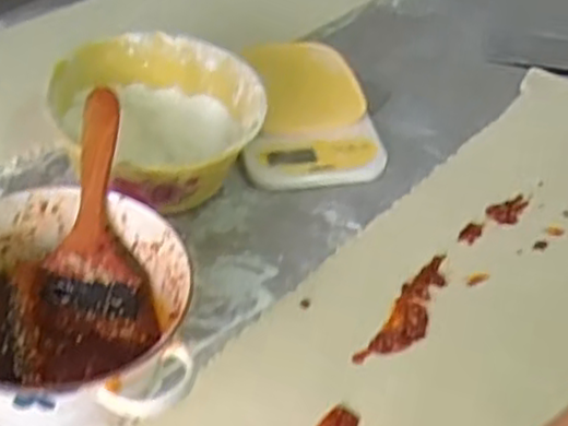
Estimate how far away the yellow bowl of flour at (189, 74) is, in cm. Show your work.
Edge pixels: (59, 60), (225, 177)
Real size across the view: about 19.8 cm
Size in pixels = sqrt((225 - 59)^2 + (177 - 60)^2) = 203 px
Focal length: about 800 px
Distance = focal length * real size / size in pixels = 800 * 19.8 / 203 = 78.0 cm
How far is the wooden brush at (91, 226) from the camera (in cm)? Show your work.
Edge pixels: (94, 89), (136, 319)
Real size across the view: about 18.7 cm
Size in pixels = sqrt((136 - 94)^2 + (319 - 89)^2) = 234 px
Distance = focal length * real size / size in pixels = 800 * 18.7 / 234 = 63.9 cm
